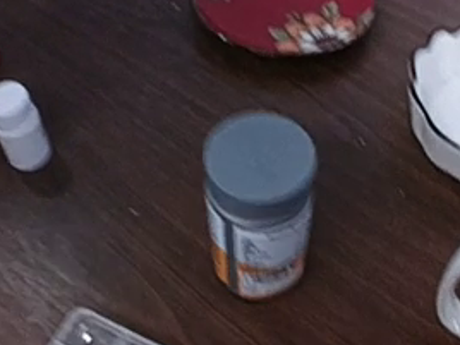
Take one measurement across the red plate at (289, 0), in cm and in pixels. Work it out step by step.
Real size ≈ 15.2 cm
Opposite edges: (194, 0), (373, 0)
Apparent size = 373 − 194 = 179 px
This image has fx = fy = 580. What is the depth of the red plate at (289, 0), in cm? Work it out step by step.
Distance = focal length × real size / apparent size = 580 × 15.2 / 179 = 49.3 cm
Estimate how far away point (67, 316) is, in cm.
31.4
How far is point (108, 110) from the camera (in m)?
0.415
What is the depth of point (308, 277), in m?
0.342
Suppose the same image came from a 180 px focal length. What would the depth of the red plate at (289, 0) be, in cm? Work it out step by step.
Distance = focal length × real size / apparent size = 180 × 15.2 / 179 = 15.3 cm
